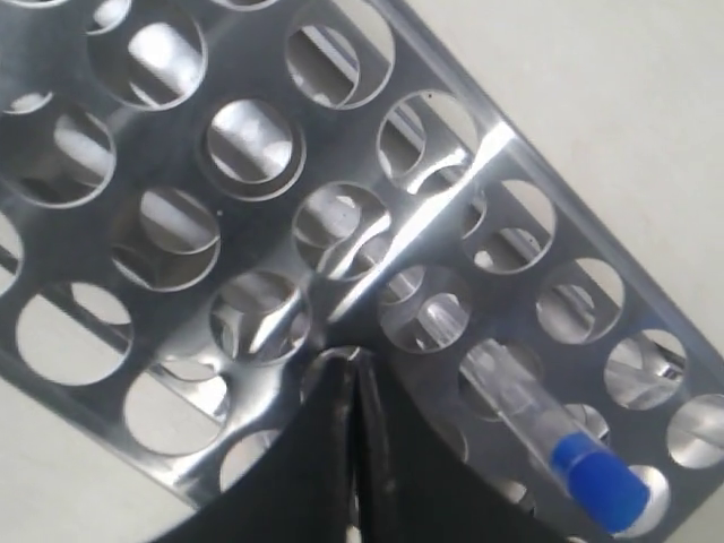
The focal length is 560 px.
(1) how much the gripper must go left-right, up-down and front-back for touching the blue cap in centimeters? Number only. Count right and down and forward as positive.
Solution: (+4.4, +0.4, -2.1)
